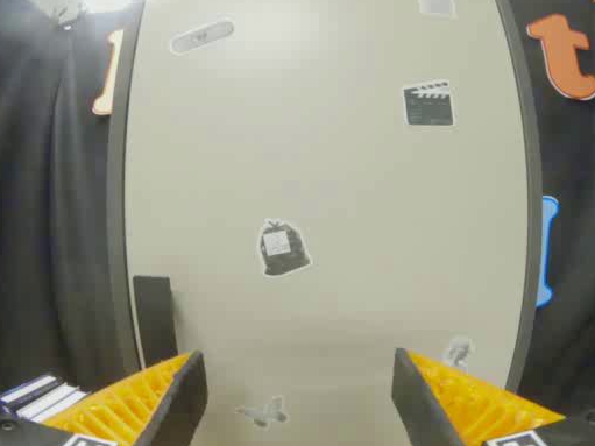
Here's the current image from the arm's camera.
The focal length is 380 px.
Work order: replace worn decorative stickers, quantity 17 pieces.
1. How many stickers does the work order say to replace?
17 pieces
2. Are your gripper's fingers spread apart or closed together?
They are spread apart.
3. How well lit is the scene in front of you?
Brightly lit
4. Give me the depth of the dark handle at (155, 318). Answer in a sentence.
The distance between the lens and the dark handle at (155, 318) is 26.5 cm.
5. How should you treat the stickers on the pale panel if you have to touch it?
Touch lightly, avoid scraping or peeling them
